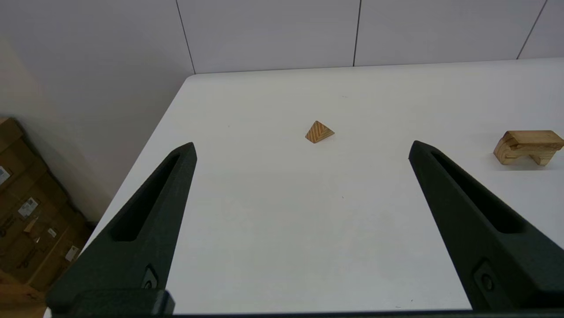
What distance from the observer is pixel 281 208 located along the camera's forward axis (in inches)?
14.48

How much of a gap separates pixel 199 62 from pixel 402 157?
0.525m

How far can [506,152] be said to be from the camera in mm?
402

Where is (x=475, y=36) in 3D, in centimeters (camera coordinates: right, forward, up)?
(44.3, 66.0, 29.5)

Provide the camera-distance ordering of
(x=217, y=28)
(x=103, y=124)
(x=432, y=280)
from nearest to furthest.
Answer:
(x=432, y=280), (x=217, y=28), (x=103, y=124)

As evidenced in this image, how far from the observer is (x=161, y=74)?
71.3 cm

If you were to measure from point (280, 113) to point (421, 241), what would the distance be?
0.332m

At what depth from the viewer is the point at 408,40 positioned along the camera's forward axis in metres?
0.664

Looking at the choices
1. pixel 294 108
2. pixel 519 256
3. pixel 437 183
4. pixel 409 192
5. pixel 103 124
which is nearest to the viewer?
pixel 519 256

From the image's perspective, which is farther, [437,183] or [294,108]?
[294,108]

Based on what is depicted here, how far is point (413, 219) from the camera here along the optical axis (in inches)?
13.67

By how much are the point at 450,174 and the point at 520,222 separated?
0.026 m

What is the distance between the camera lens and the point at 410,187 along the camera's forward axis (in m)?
0.386

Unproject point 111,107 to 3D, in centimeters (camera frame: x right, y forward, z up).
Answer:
(-48.2, 77.6, 15.3)

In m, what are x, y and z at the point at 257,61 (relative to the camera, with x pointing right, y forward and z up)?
(-0.070, 0.694, 0.247)

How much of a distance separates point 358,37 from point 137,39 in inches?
20.30

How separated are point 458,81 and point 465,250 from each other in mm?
659

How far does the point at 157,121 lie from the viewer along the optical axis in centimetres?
80.3

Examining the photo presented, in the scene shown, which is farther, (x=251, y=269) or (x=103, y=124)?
(x=103, y=124)

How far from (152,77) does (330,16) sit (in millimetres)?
460

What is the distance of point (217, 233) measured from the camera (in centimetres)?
34.3

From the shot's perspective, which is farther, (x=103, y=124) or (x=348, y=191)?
(x=103, y=124)

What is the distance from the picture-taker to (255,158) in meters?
0.445
